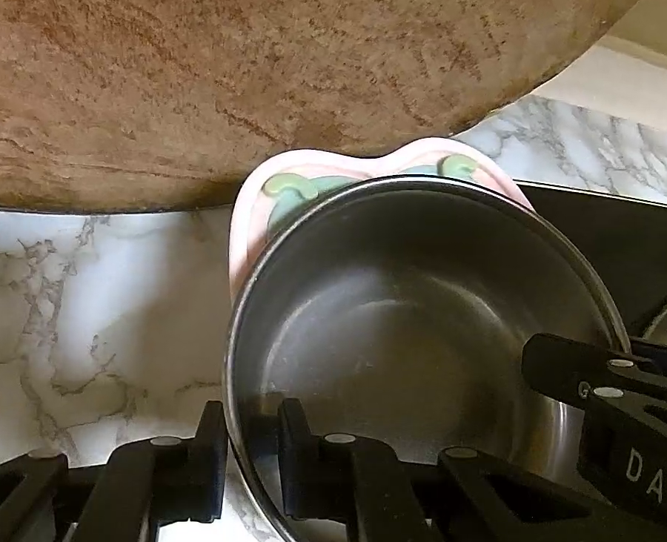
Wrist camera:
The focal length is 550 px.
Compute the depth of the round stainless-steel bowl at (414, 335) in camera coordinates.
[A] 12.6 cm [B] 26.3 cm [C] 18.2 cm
[C]
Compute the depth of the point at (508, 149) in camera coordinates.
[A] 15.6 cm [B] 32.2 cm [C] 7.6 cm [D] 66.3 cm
[B]
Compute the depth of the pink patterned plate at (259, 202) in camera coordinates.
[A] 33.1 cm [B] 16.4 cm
[B]
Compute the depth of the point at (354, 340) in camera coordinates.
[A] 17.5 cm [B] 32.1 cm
[A]
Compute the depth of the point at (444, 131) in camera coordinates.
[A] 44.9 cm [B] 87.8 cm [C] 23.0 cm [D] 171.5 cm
[C]
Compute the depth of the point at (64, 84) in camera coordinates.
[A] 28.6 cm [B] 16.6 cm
[B]
